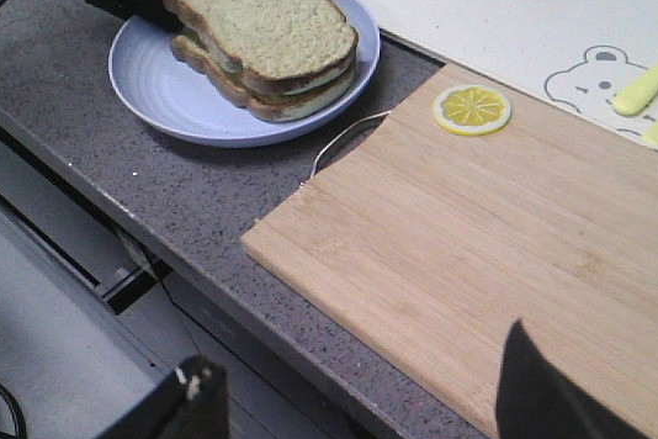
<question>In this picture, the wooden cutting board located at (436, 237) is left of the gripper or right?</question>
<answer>Right</answer>
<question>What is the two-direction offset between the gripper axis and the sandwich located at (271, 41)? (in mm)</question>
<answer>Left: 64 millimeters / up: 42 millimeters</answer>
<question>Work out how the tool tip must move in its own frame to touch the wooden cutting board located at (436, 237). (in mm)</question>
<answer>Right: 54 millimeters / down: 71 millimeters / forward: 267 millimeters</answer>
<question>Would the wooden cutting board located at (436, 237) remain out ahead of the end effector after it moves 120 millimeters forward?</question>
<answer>Yep</answer>
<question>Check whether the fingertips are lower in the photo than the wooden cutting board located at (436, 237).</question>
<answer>Yep</answer>
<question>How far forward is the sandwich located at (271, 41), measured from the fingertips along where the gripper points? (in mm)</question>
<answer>398 millimeters</answer>
